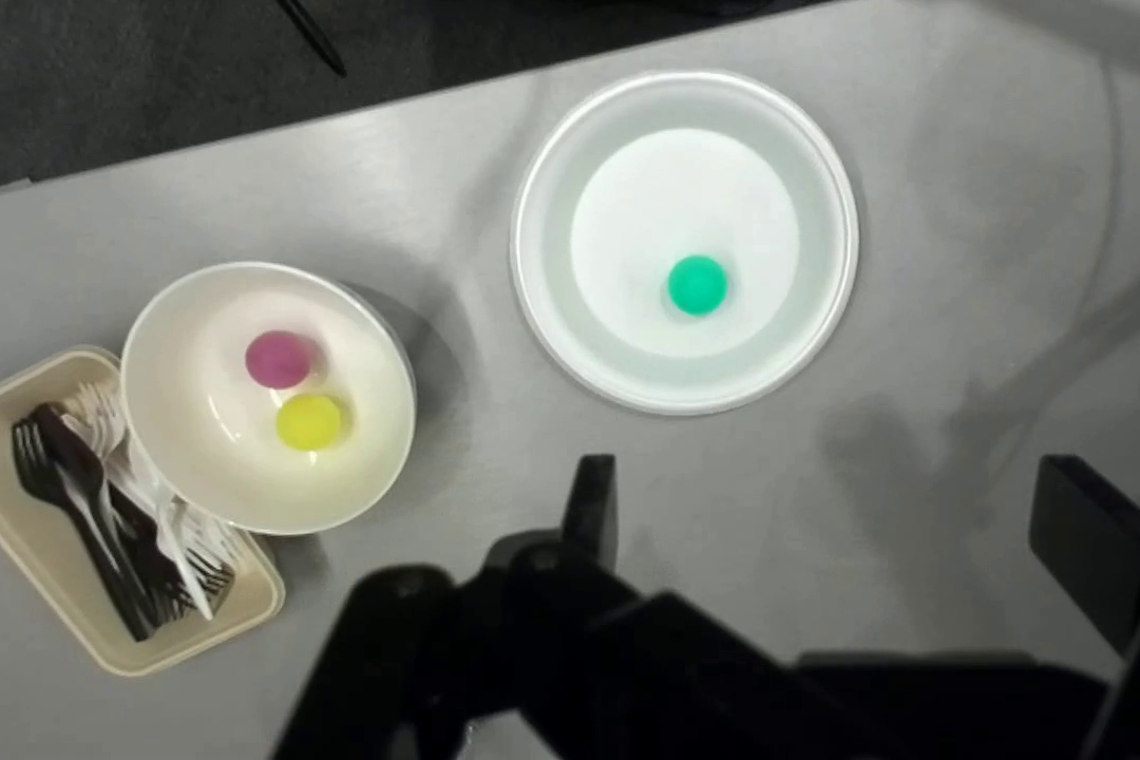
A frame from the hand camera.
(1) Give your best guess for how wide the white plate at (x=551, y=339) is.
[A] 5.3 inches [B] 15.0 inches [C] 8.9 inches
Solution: [C]
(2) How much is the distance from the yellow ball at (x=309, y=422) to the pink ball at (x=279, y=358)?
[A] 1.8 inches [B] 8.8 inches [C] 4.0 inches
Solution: [A]
